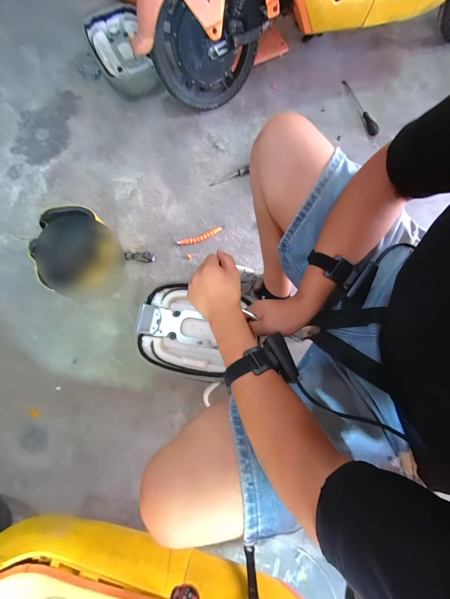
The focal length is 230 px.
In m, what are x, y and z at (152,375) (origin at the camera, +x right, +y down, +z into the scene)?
(-0.221, 0.232, 0.690)

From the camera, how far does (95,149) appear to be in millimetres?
915

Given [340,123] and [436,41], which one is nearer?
[340,123]

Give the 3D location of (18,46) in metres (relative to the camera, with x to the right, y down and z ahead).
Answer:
(-0.954, -1.169, 1.041)

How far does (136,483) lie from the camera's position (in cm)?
70.5

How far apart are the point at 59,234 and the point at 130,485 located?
822mm

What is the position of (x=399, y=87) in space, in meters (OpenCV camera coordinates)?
(0.811, -0.985, 1.050)

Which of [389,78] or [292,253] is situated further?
[389,78]

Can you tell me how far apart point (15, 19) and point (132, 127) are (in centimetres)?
85.1

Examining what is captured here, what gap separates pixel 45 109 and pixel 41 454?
4.304ft

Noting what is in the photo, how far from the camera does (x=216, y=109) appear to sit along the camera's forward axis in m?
0.946

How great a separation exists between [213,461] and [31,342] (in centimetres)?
81.1

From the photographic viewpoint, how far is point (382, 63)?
103.6 cm

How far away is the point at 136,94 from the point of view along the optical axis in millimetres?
962

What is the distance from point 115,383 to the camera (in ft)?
2.390

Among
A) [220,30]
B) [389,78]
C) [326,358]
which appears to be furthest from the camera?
[389,78]

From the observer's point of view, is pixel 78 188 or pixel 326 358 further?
pixel 78 188

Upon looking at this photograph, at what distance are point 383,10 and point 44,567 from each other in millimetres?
1751

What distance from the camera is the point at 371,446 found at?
0.975 ft

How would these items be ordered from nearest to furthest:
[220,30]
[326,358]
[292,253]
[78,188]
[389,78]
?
[326,358], [292,253], [220,30], [78,188], [389,78]

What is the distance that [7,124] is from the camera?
0.953 metres

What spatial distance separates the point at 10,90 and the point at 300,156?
1.414 metres

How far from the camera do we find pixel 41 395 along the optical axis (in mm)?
730
